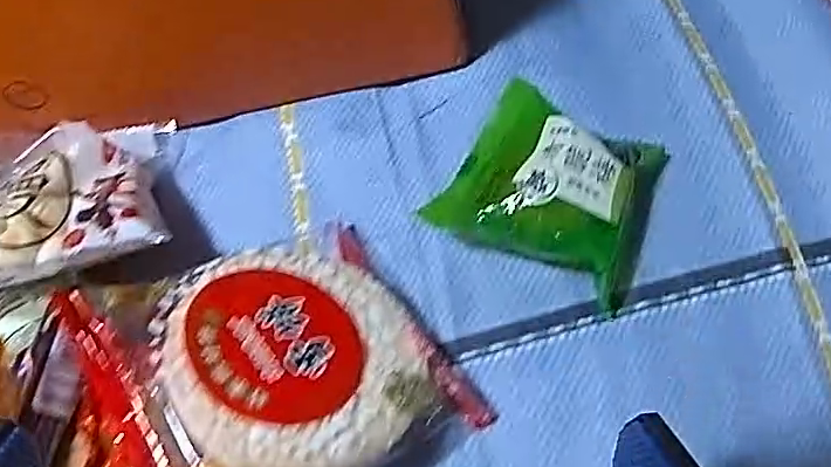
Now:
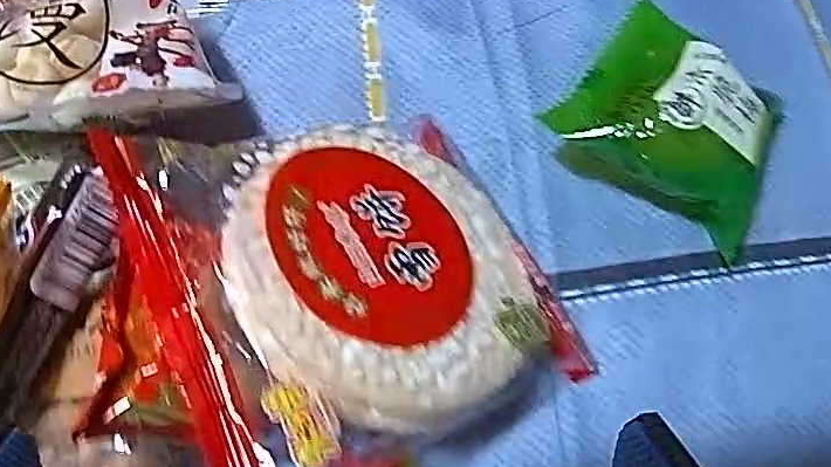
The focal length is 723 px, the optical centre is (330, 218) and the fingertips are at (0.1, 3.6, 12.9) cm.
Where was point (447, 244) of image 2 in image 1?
[342, 335]
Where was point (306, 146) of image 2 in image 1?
[219, 274]
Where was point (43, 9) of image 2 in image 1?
[18, 183]
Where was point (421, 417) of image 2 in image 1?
out of view
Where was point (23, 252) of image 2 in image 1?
[25, 380]
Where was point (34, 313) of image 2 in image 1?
[39, 423]
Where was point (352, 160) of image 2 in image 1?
[258, 279]
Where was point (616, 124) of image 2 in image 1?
[487, 204]
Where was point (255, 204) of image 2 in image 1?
[178, 329]
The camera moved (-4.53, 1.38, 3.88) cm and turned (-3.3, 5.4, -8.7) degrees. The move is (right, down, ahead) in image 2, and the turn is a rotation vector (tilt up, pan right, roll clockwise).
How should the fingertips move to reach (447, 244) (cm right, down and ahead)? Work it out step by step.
Match in image 1: (342, 335)
Lens distortion: small
Without the rotation = (342, 335) rotated by (3.3, -5.4, 8.7) degrees = (259, 288)
Disparity in x = 259 - 447 = -188 px
Pixels from centre = 259 - 330 = -71 px
Depth = (focal length * move right - pixels from centre * move ahead) / disparity = (723 * (-4.53) - (-71) * 3.88) / (-188) = (-3275.19 - (-275.48)) / (-188) = -2999.71 / (-188) = 16.0 cm
Right of the camera = (x - centre x) * depth / focal length = (447 - 330) * 16.0 / 723 = 2.6 cm
Down from the camera = (y - centre y) * depth / focal length = (244 - 218) * 16.0 / 723 = 0.6 cm
From the fingertips = (right, down, depth) - fingertips = (2.6, 0.6, 16.0) - (0.1, 3.6, 12.9) = (2.5, -3.0, 3.1) cm
Between the fingers? no
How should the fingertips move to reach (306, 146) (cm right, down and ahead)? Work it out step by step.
Match in image 1: (219, 274)
Lens distortion: small
Without the rotation = (219, 274) rotated by (3.3, -5.4, 8.7) degrees = (144, 210)
Disparity in x = 144 - 306 = -162 px
Pixels from centre = 144 - 330 = -186 px
Depth = (focal length * move right - pixels from centre * move ahead) / disparity = (723 * (-4.53) - (-186) * 3.88) / (-162) = (-3275.19 - (-721.68)) / (-162) = -2553.51 / (-162) = 15.8 cm
Right of the camera = (x - centre x) * depth / focal length = (306 - 330) * 15.8 / 723 = -0.5 cm
Down from the camera = (y - centre y) * depth / focal length = (146 - 218) * 15.8 / 723 = -1.6 cm
From the fingertips = (right, down, depth) - fingertips = (-0.5, -1.6, 15.8) - (0.1, 3.6, 12.9) = (-0.6, -5.2, 2.9) cm
Between the fingers? no
